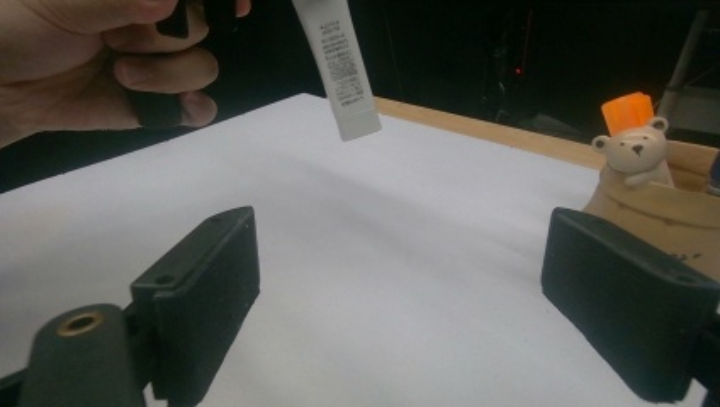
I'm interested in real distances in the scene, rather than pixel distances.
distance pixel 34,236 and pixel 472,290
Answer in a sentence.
In the real scene, pixel 34,236 and pixel 472,290 are separated by 40.0cm, point to point.
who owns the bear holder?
Can't tell from the photo who it belongs to.
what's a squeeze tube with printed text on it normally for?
It normally holds a cream, gel or paste that you squeeze out.
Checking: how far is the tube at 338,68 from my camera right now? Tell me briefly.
The camera depth at the tube at 338,68 is 16.5cm.
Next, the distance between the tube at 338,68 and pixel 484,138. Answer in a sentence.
As the crow flies, the tube at 338,68 to pixel 484,138 is 36.7cm.
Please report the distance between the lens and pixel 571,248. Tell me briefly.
The estimated depth of pixel 571,248 from the camera is 8.7cm.
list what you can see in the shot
A hand, a white tube with printed text, a tan holder with a bear figure and an orange item by it, a white tabletop, and two dark gripper jaws.
